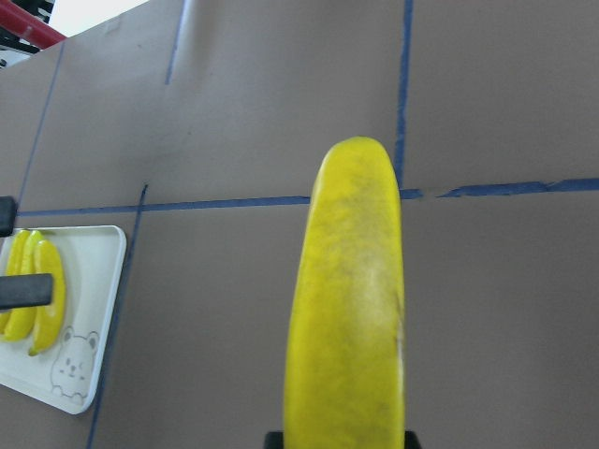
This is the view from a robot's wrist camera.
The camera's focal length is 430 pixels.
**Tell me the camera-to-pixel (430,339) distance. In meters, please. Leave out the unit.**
0.370

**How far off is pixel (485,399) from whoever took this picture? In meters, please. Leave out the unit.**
0.337

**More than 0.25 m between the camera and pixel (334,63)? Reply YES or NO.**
YES

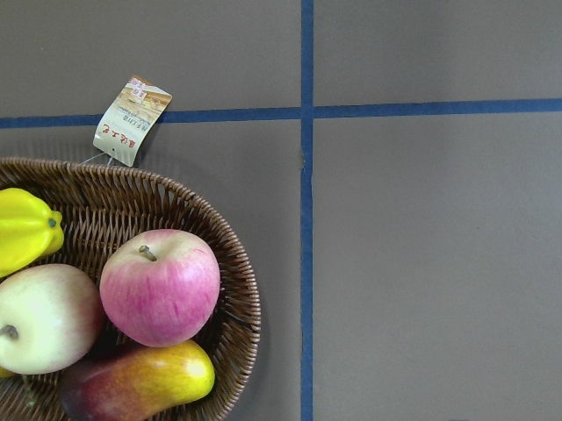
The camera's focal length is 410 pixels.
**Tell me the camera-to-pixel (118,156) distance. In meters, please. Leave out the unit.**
0.350

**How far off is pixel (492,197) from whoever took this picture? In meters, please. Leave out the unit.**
0.321

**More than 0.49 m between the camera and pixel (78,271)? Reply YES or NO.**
NO

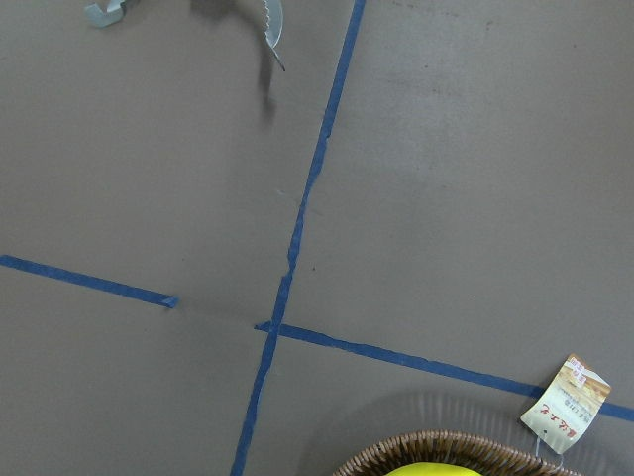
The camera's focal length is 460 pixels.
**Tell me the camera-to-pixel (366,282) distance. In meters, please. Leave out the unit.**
0.400

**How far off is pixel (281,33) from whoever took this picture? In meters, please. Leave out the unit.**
0.438

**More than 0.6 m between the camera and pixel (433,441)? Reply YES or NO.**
NO

